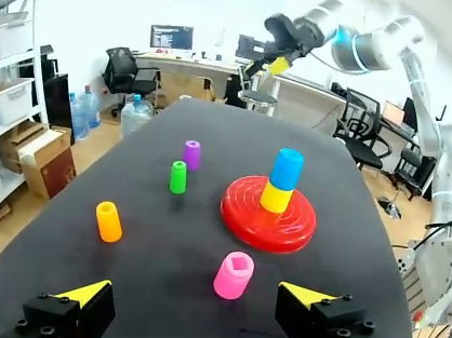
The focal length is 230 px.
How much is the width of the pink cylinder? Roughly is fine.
~37 millimetres.
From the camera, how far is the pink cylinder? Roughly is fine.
~240 millimetres.
